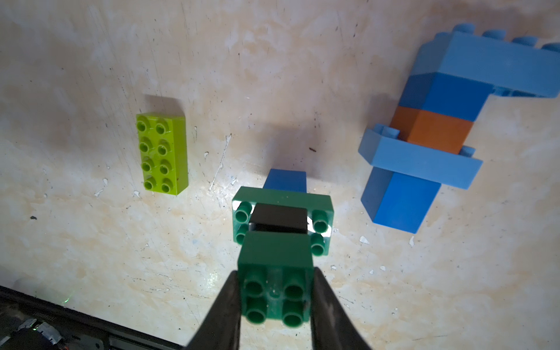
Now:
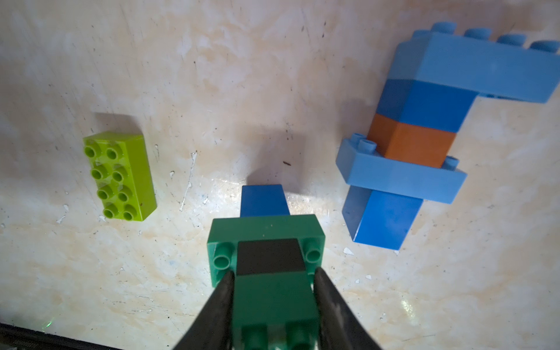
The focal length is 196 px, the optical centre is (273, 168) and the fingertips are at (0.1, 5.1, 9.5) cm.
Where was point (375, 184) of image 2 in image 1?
[397, 167]
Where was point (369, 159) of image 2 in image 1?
[393, 143]
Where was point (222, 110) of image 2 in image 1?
[258, 97]
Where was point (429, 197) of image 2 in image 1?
[447, 181]
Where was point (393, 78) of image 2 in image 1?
[416, 73]
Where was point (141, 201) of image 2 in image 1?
[178, 176]
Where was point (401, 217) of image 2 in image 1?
[419, 199]
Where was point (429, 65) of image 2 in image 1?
[450, 59]
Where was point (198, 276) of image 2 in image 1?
[217, 257]
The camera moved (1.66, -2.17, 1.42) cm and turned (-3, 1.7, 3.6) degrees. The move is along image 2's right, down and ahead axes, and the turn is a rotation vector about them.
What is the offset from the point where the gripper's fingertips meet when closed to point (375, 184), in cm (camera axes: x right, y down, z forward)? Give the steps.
In image 1: (397, 167)
Lens distortion: small
Without the rotation = (397, 167) rotated by (3, -1.7, -3.6) degrees = (389, 149)
Disparity in y = 149 - 184 = -35 px
Pixels from centre = 149 - 168 = -19 px
Depth = (focal length * move down - pixels from centre * move ahead) / disparity = (196 * (-2.17) - (-19) * 1.42) / (-35) = (-425.32 - (-26.98)) / (-35) = -398.34 / (-35) = 11.4 cm
Right of the camera = (x - centre x) * depth / focal length = (375 - 273) * 11.4 / 196 = 5.9 cm
Down from the camera = (y - centre y) * depth / focal length = (184 - 168) * 11.4 / 196 = 0.9 cm
From the fingertips = (right, down, depth) - fingertips = (5.9, 0.9, 11.4) - (0.1, 5.1, 9.5) = (5.8, -4.2, 1.9) cm
Would the fingertips close on that exact spot? no
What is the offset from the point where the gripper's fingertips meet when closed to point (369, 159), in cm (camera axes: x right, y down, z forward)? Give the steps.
In image 1: (393, 143)
Lens distortion: small
Without the rotation = (393, 143) rotated by (3, -1.7, -3.6) degrees = (384, 126)
Disparity in y = 126 - 159 = -33 px
Pixels from centre = 126 - 168 = -42 px
Depth = (focal length * move down - pixels from centre * move ahead) / disparity = (196 * (-2.17) - (-42) * 1.42) / (-33) = (-425.32 - (-59.64)) / (-33) = -365.68 / (-33) = 11.1 cm
Right of the camera = (x - centre x) * depth / focal length = (369 - 273) * 11.1 / 196 = 5.4 cm
Down from the camera = (y - centre y) * depth / focal length = (159 - 168) * 11.1 / 196 = -0.5 cm
From the fingertips = (right, down, depth) - fingertips = (5.4, -0.5, 11.1) - (0.1, 5.1, 9.5) = (5.3, -5.6, 1.6) cm
Would the fingertips close on that exact spot? no
